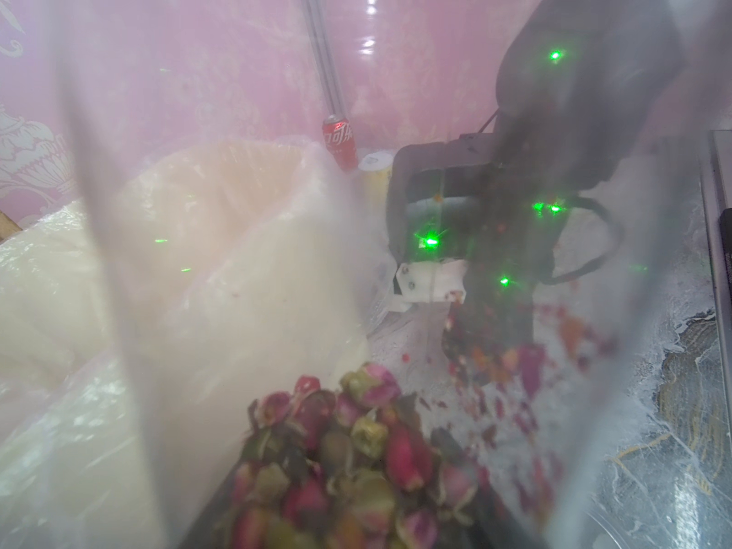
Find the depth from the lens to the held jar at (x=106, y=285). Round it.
Its depth is about 25 cm.

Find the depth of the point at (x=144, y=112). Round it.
Its depth is about 48 cm.

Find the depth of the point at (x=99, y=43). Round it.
Its depth is about 42 cm.

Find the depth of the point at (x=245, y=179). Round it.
Its depth is about 24 cm.

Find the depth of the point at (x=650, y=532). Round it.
Its depth is about 24 cm.

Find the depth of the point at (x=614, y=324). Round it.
Its depth is about 34 cm.

